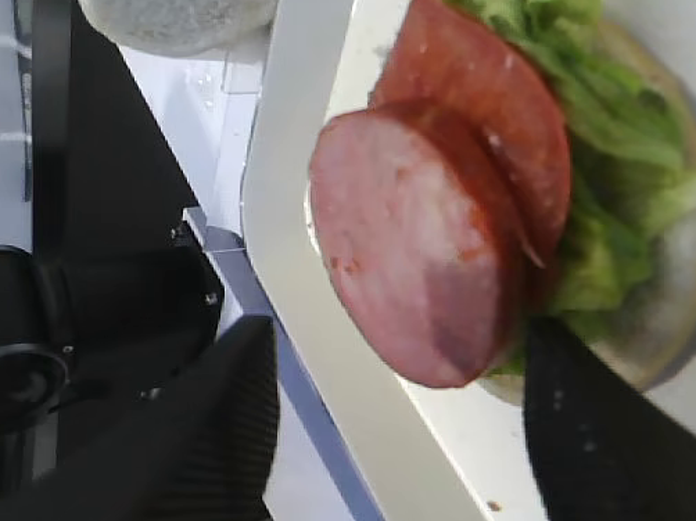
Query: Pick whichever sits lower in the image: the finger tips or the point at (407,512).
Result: the point at (407,512)
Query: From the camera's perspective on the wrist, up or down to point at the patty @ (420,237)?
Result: up
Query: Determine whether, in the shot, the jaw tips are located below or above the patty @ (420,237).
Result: below
